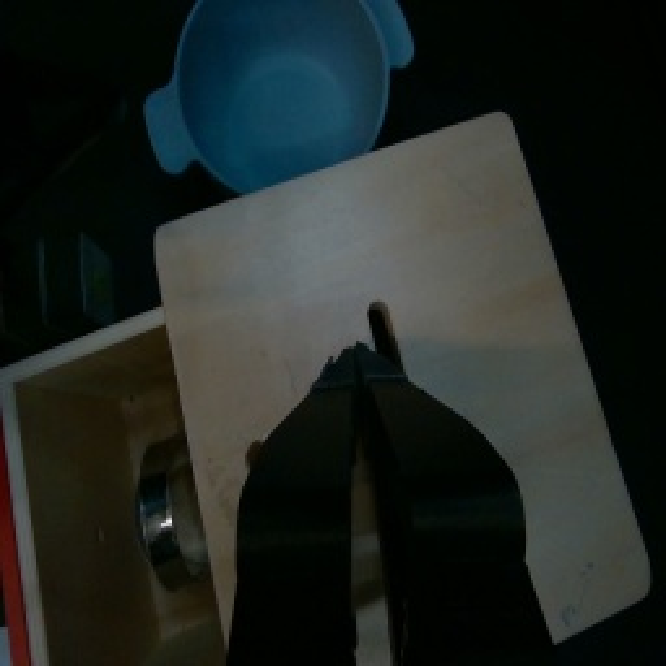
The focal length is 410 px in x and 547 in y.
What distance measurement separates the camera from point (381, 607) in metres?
0.119

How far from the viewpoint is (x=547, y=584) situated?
0.425 feet

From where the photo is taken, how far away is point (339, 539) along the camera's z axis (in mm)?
70

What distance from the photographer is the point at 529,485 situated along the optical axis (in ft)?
0.433

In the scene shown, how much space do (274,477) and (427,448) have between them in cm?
3.1

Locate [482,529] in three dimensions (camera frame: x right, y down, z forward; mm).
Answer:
(26, 26, 70)

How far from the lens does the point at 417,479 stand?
7.5 centimetres

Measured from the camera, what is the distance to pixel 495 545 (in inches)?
2.78

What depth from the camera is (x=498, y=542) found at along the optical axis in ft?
0.231

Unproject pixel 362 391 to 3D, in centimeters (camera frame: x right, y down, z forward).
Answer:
(0.9, 1.3, 12.0)

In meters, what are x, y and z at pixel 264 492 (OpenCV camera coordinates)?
(-0.012, 0.022, 0.073)

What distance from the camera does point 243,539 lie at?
70mm

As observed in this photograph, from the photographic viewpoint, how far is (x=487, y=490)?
72 millimetres

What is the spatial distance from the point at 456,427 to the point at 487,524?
22mm
